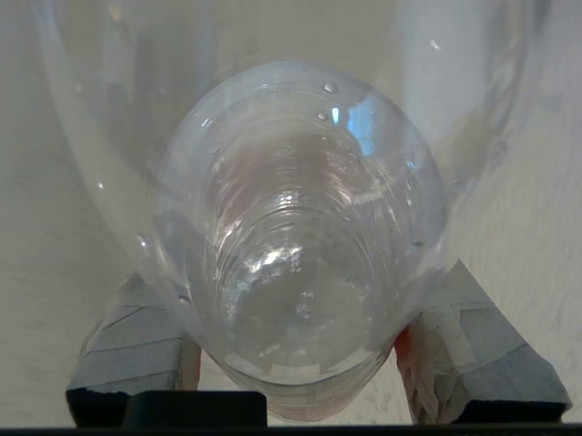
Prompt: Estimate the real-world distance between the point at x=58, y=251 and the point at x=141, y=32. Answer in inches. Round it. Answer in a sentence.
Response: The point at x=141, y=32 lies at a distance from the point at x=58, y=251 of about 7 in.

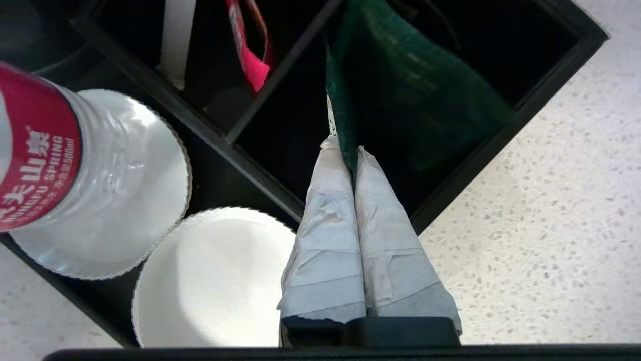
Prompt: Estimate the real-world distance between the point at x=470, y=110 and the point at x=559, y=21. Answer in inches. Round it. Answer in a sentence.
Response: The point at x=559, y=21 lies at a distance from the point at x=470, y=110 of about 2 in.

